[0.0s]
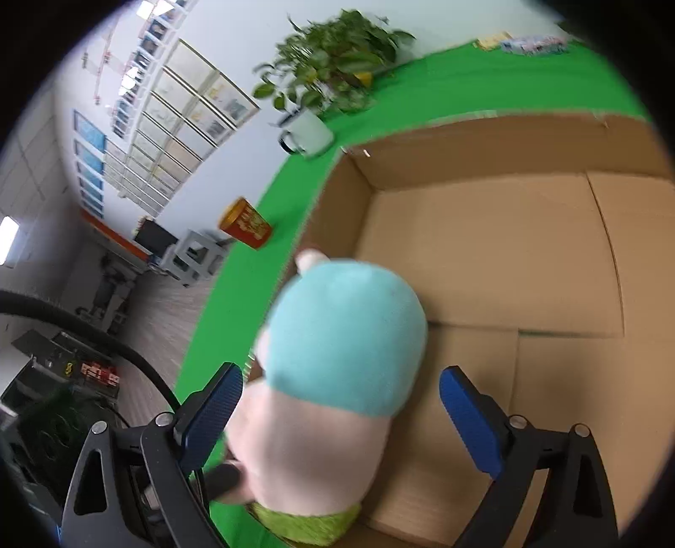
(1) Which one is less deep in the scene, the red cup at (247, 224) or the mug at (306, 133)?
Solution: the red cup
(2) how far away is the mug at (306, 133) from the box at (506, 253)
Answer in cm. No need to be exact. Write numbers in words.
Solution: forty-five centimetres
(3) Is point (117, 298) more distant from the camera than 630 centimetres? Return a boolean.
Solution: false
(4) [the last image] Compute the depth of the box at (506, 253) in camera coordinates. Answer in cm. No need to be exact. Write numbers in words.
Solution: seventeen centimetres
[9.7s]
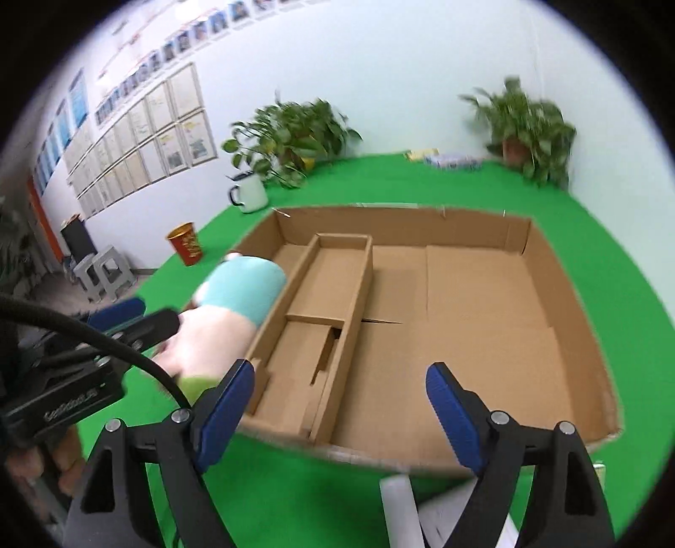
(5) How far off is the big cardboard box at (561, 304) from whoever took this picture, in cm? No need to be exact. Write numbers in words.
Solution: twenty-one centimetres
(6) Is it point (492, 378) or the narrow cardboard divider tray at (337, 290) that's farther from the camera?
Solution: the narrow cardboard divider tray at (337, 290)
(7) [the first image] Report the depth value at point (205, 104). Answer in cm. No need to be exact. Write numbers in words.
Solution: ninety-one centimetres
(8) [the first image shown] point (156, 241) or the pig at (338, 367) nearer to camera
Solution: the pig at (338, 367)
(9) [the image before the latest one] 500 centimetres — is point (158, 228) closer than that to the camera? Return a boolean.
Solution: true
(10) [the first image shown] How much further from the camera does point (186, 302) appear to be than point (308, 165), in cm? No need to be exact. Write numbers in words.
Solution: one hundred seventy-seven centimetres
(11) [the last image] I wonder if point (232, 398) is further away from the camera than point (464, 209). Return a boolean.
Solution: false
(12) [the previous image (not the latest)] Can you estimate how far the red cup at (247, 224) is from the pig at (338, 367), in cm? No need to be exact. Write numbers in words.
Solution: thirty-four centimetres
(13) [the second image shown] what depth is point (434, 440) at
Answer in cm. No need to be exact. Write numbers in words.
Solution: seventeen centimetres
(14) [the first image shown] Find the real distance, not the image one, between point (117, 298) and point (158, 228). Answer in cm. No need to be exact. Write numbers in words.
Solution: three hundred twenty-nine centimetres
